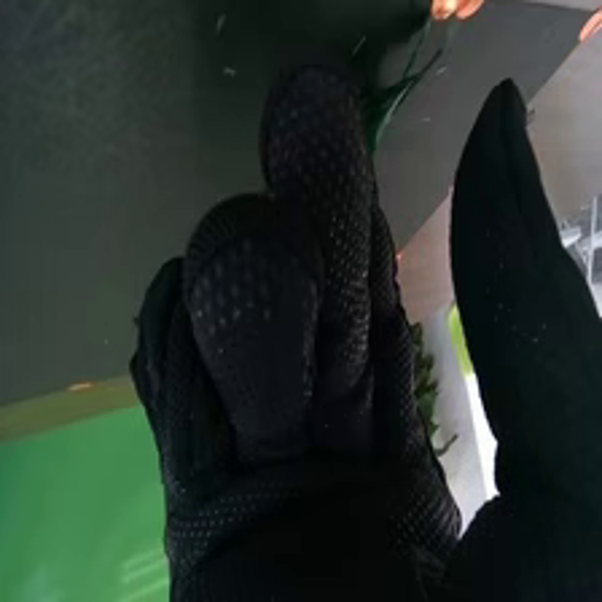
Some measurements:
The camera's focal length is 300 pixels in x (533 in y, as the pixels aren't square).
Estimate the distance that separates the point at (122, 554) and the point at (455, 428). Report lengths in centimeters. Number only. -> 260
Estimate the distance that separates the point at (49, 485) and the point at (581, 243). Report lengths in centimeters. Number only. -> 355
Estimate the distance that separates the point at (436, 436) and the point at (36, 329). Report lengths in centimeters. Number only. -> 311
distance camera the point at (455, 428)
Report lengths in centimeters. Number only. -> 272
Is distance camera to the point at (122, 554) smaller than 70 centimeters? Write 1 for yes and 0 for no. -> 0
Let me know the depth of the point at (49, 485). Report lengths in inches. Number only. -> 42
